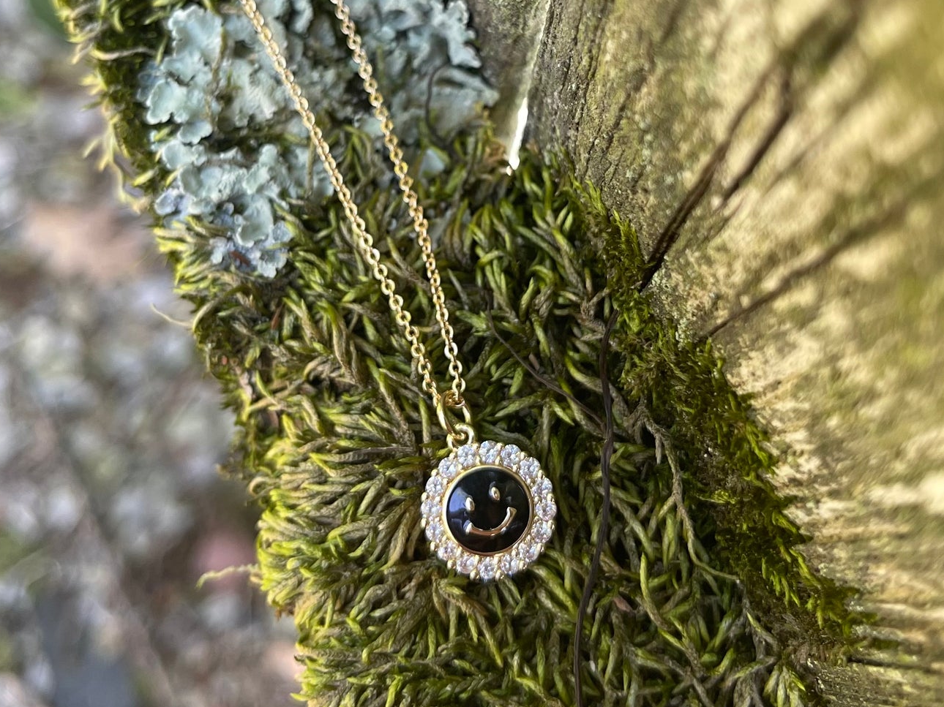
Operator: What's the distance to the black enamel disc from the camera position?
Robot: 77 mm
Operator: To grasp the pendant located at <488, 510>, what opening width is needed?
Robot: 10 mm
Operator: what depth is the pale green lichen located at <256, 110> at
Robot: 86 mm
